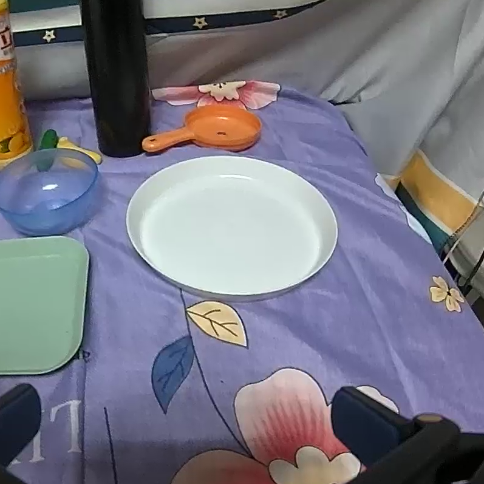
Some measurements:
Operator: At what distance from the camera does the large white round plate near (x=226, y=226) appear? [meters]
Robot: Around 0.411 meters.
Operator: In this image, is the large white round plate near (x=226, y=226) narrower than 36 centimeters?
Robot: Yes.
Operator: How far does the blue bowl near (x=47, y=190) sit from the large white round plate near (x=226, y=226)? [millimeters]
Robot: My estimate is 193 millimeters.
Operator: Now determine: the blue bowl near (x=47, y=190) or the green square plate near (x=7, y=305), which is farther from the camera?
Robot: The blue bowl is the more distant one.
